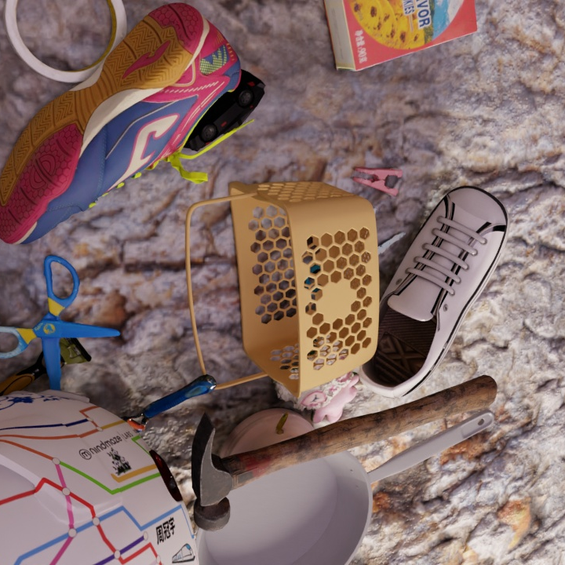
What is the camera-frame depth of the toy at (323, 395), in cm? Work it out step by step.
Opposite edges: (276, 392), (359, 380)
Real size parallel to the image plane ~ 9.2 cm
Size in the image = sqrt((359 - 276)**2 + (392 - 380)**2) = 84 px
Focal length ~ 720 px
Depth = focal length * real size / size in the image = 720 * 9.2 / 84 = 78.9 cm
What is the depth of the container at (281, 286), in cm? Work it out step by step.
Opposite edges: (297, 181), (297, 396)
Real size parallel to the image plane ~ 19.9 cm
Size in the image = 396 - 181 = 215 px
Depth = focal length * real size / size in the image = 720 * 19.9 / 215 = 66.6 cm
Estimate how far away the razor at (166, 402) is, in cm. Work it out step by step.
Opposite edges: (131, 425), (214, 379)
Real size parallel to the image plane ~ 9.1 cm
Size in the image = sqrt((214 - 131)**2 + (425 - 379)**2) = 95 px
Depth = focal length * real size / size in the image = 720 * 9.1 / 95 = 69.0 cm
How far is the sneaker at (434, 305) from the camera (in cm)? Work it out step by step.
Opposite edges: (492, 194), (374, 392)
Real size parallel to the image plane ~ 23.9 cm
Size in the image = sqrt((492 - 374)**2 + (392 - 194)**2) = 230 px
Depth = focal length * real size / size in the image = 720 * 23.9 / 230 = 74.8 cm
